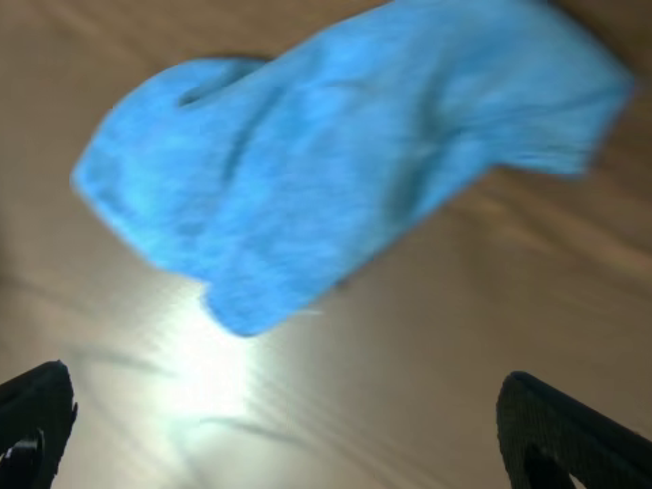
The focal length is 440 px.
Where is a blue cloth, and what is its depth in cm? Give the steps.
Location: (264, 167)
Endpoints: (130, 243), (570, 22)
Size in the image = √((570 − 130)² + (243 − 22)²) = 492 px
Actual size ≈ 27.7 cm
Distance = focal length × actual size ÷ size in the image = 440 × 27.7 ÷ 492 = 24.8 cm
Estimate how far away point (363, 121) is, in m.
0.23
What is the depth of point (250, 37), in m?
0.28
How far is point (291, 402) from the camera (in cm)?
29.1
